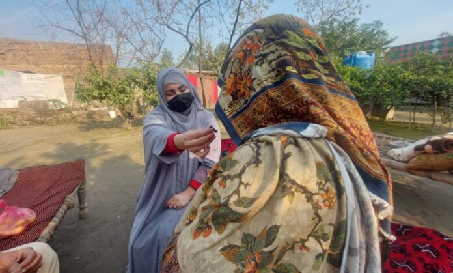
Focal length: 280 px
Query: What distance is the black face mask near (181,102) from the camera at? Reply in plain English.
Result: Roughly 1.45 meters.
